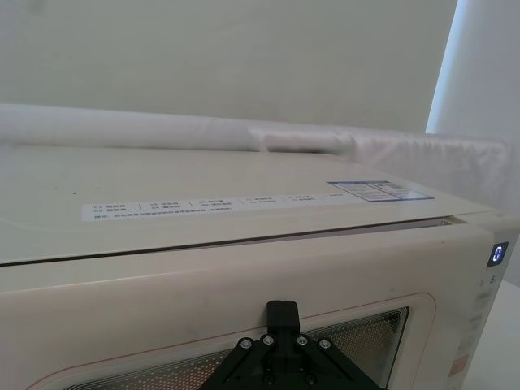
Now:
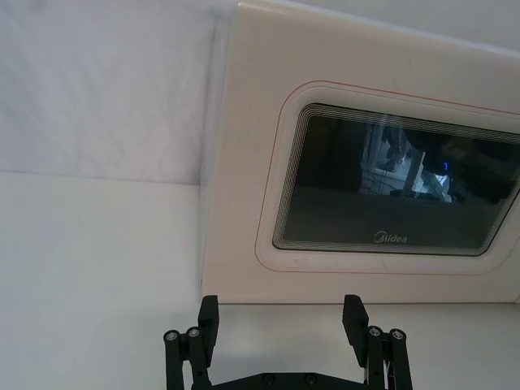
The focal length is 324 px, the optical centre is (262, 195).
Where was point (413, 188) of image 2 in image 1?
out of view
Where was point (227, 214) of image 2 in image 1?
out of view
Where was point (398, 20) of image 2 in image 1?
[256, 103]
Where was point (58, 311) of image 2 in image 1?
out of view
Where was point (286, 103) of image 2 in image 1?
out of view
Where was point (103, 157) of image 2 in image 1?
out of view
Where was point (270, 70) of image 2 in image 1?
out of view
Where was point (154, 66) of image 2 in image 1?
out of view
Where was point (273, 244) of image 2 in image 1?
out of view
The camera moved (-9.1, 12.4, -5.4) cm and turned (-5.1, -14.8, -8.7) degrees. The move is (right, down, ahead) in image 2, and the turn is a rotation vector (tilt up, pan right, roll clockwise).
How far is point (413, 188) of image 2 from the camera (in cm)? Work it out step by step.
Same point in image 1: out of view, so can't triangulate
Depth ≈ 27.5 cm
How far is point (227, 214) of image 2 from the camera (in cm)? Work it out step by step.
Same point in image 1: out of view, so can't triangulate
Depth ≈ 25.2 cm
